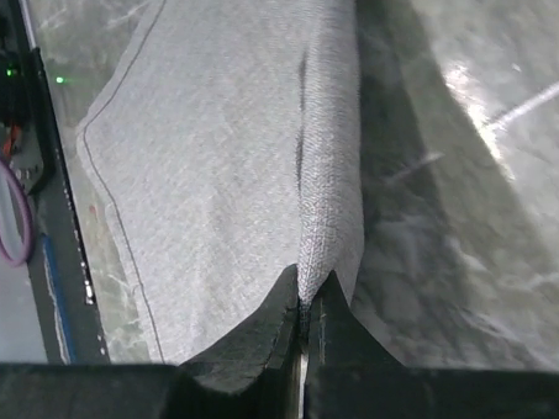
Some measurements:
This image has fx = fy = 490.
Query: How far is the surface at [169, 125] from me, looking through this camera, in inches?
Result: 11.8
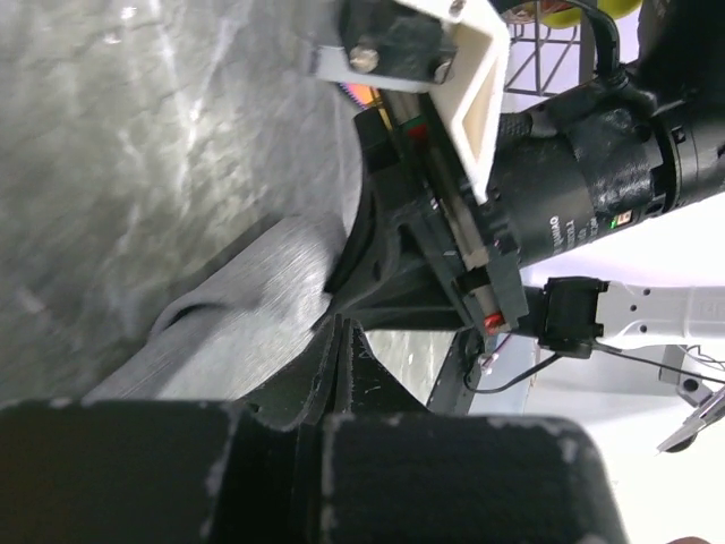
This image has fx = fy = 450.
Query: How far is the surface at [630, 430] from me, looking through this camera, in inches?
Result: 42.3
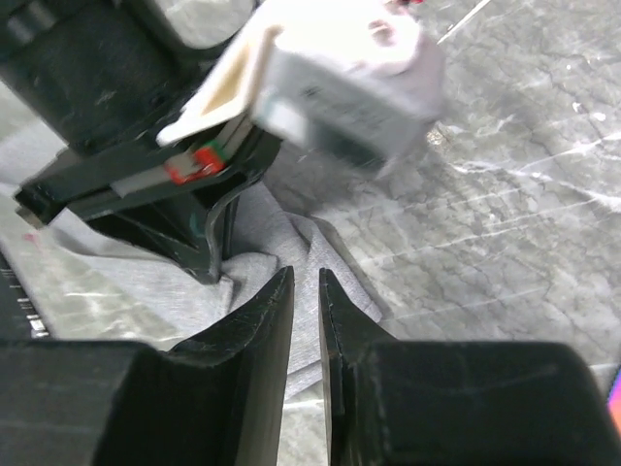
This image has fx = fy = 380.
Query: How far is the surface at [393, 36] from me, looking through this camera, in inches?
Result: 3.3
